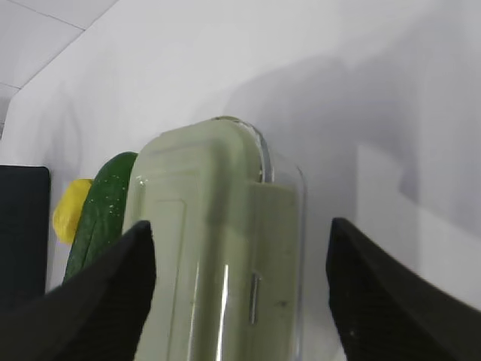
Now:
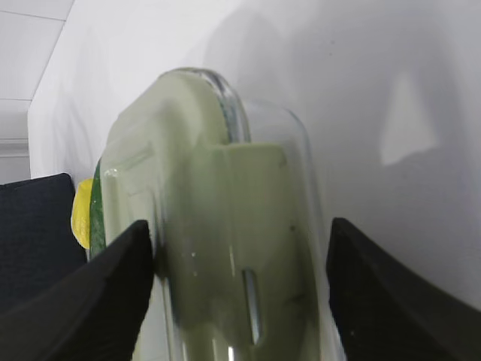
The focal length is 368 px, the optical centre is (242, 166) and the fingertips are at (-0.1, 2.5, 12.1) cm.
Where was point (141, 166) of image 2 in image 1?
[177, 181]
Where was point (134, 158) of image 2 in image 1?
[171, 173]
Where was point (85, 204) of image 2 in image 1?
[76, 201]
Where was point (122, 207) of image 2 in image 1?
[146, 210]
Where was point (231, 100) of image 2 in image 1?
[266, 151]
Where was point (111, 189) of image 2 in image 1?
[139, 194]
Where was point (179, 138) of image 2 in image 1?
[222, 169]
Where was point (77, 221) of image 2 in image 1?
[61, 215]
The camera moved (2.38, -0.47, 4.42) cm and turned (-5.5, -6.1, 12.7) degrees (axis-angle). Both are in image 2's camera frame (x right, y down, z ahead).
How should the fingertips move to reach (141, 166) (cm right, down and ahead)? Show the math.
In image 1: (177, 181)
Lens distortion: small
With the camera's turn undone = (177, 181) rotated by (5.5, 6.1, -12.7) degrees = (217, 155)
Shift in x = 217 - 141 = 76 px
Pixels from centre = 217 - 242 = -25 px
Depth = (focal length * move right - pixels from centre * move ahead) / shift = (368 * 2.38 - (-25) * 4.42) / 76 = (875.84 - (-110.5)) / 76 = 986.34 / 76 = 13.0 cm
Right of the camera = (x - centre x) * depth / focal length = (141 - 242) * 13.0 / 368 = -3.6 cm
Down from the camera = (y - centre y) * depth / focal length = (166 - 166) * 13.0 / 368 = 0.0 cm
From the fingertips = (right, down, depth) - fingertips = (-3.6, 0.0, 13.0) - (-0.1, 2.5, 12.1) = (-3.5, -2.5, 0.9) cm
Is that point where the fingertips would close? no
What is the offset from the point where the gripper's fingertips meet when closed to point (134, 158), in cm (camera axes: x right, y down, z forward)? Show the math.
In image 1: (171, 173)
Lens distortion: small
With the camera's turn undone = (171, 173) rotated by (5.5, 6.1, -12.7) degrees = (210, 149)
Shift in x = 210 - 134 = 76 px
Pixels from centre = 210 - 242 = -32 px
Depth = (focal length * move right - pixels from centre * move ahead) / shift = (368 * 2.38 - (-32) * 4.42) / 76 = (875.84 - (-141.44)) / 76 = 1017.28 / 76 = 13.4 cm
Right of the camera = (x - centre x) * depth / focal length = (134 - 242) * 13.4 / 368 = -3.9 cm
Down from the camera = (y - centre y) * depth / focal length = (158 - 166) * 13.4 / 368 = -0.3 cm
From the fingertips = (right, down, depth) - fingertips = (-3.9, -0.3, 13.4) - (-0.1, 2.5, 12.1) = (-3.8, -2.8, 1.3) cm
Is that point where the fingertips would close? no
